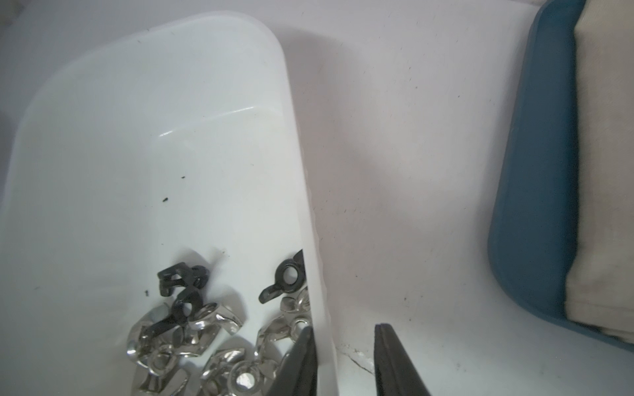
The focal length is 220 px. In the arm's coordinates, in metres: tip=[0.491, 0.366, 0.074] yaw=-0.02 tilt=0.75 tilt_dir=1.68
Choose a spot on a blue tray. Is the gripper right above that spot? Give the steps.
Blue tray: pixel (535, 171)
Spot straight below the gripper: (339, 311)
Gap right in the picture ≈ 0.128 m
Gap up in the picture ≈ 0.083 m
Picture right, in the arm's axes = (cos(yaw), sin(yaw)) = (cos(-0.02), sin(-0.02)) = (1.000, -0.020)
Picture up, in the arm's axes = (-sin(yaw), cos(yaw)) = (0.020, 1.000)
Move = gap right × picture right + gap up × picture up = 0.128 × (1.000, -0.020) + 0.083 × (0.020, 1.000) = (0.130, 0.080) m
Goal = tip + move = (0.491, 0.366) + (0.130, 0.080) = (0.621, 0.446) m
Distance to move = √(0.130² + 0.080²) = 0.153 m
Lined up (within 0.02 m)? 0.153 ≥ 0.02, so no
